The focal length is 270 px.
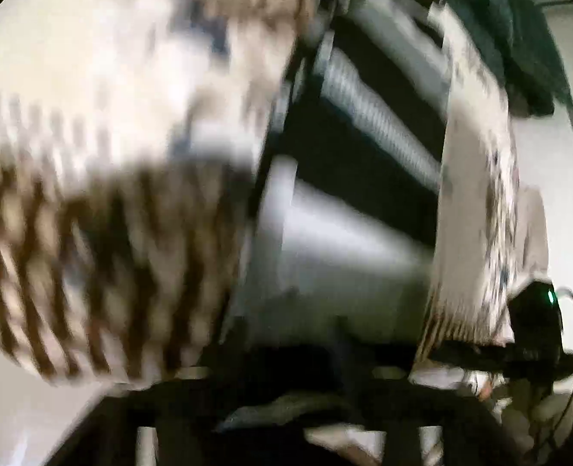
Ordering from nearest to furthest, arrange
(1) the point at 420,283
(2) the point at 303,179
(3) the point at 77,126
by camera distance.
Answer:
(3) the point at 77,126
(2) the point at 303,179
(1) the point at 420,283

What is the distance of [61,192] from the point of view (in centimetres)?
11.5

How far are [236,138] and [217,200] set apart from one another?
45 mm

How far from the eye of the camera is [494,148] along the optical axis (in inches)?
18.70

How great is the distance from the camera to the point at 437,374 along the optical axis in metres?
0.336

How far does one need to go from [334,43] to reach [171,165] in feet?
0.652

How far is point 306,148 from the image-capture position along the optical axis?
195 millimetres

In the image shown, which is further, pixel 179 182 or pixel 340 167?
pixel 340 167

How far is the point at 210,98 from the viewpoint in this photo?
0.161m

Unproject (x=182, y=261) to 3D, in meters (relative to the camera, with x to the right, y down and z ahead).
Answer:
(-0.065, 0.017, 0.155)

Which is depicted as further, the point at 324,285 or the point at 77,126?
the point at 324,285

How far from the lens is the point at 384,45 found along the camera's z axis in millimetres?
253

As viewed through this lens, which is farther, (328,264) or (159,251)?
(328,264)

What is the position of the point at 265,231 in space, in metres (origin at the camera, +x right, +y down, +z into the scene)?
(-0.014, -0.001, 0.178)

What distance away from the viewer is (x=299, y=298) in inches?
7.63

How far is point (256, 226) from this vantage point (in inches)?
6.95

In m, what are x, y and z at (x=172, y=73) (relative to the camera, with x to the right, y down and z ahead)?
(-0.077, -0.111, 0.147)

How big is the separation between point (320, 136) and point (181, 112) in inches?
4.27

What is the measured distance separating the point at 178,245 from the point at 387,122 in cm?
23.0

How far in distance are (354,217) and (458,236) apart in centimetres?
23.5

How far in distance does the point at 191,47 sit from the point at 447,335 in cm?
47.2

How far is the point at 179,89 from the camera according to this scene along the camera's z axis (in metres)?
0.151

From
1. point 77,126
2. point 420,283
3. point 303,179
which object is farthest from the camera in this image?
point 420,283
